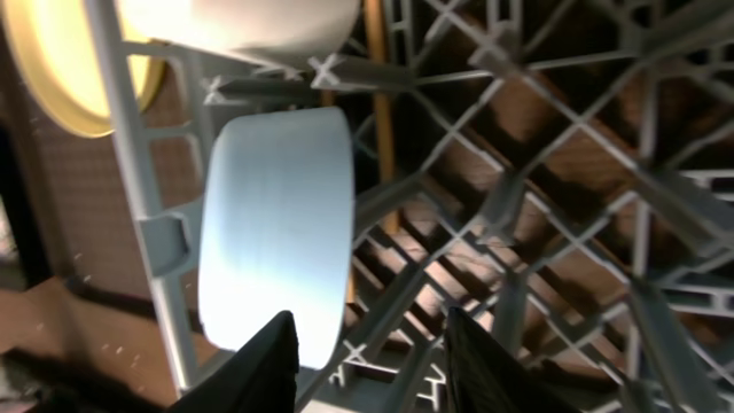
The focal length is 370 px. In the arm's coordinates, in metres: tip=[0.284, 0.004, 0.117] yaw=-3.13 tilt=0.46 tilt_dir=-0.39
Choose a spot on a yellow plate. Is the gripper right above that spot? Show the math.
Yellow plate: at (47, 26)
Where the gripper would land: (453, 224)
Error right in the picture ≈ -0.365 m
Error up in the picture ≈ 0.126 m
Picture right, in the arm's axes = (cos(yaw), sin(yaw)) = (cos(-3.13), sin(-3.13)) = (-1.000, -0.012)
Picture up, in the arm's axes = (-sin(yaw), cos(yaw)) = (0.012, -1.000)
Move = error right × picture right + error up × picture up = -0.365 × (-1.000, -0.012) + 0.126 × (0.012, -1.000) = (0.367, -0.122) m
Target = tip + move = (0.284, 0.004) + (0.367, -0.122) = (0.651, -0.118) m
Length of the move = √(0.367² + (-0.122)²) = 0.387 m
Lined up (within 0.02 m)? 0.387 ≥ 0.02, so no
